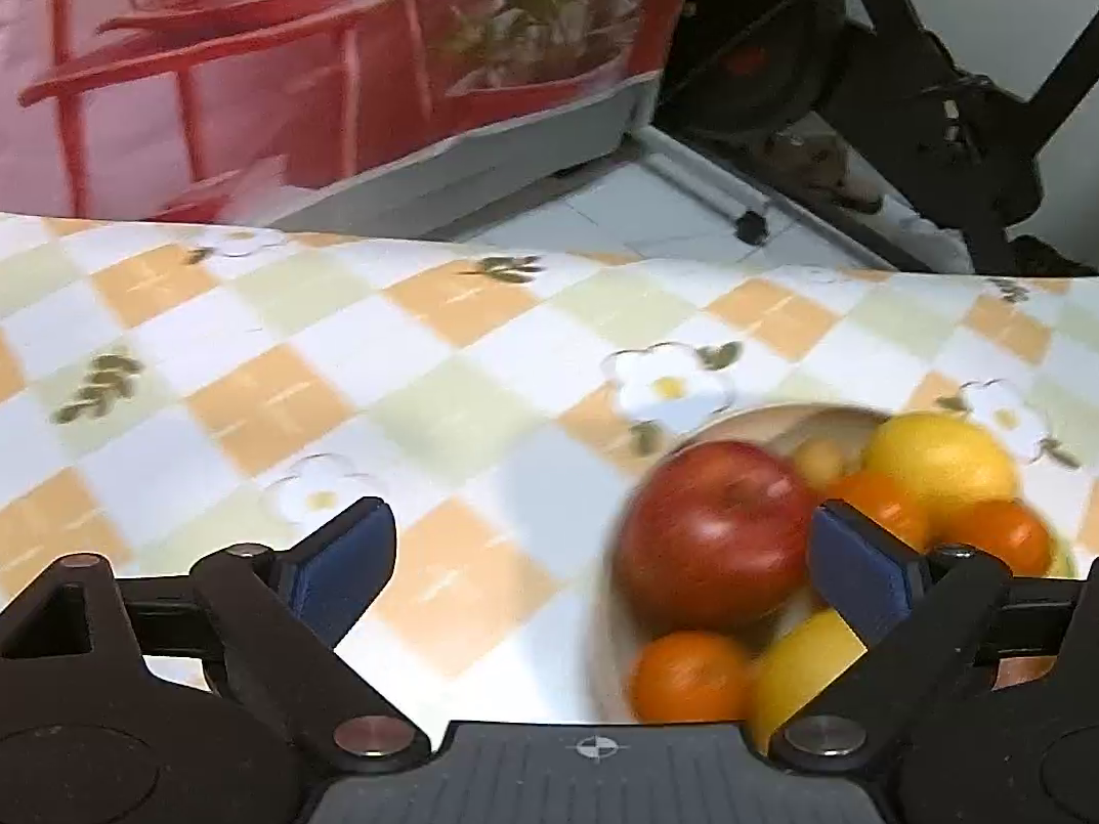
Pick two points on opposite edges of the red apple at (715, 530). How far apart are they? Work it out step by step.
Physical size ≈ 6.0 cm
Edge pixels: (698, 628), (732, 441)
Apparent size = √((732 − 698)² + (628 − 441)²) = 190 px
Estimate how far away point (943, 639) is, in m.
0.07
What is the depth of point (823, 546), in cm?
12.9
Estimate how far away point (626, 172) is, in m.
1.36
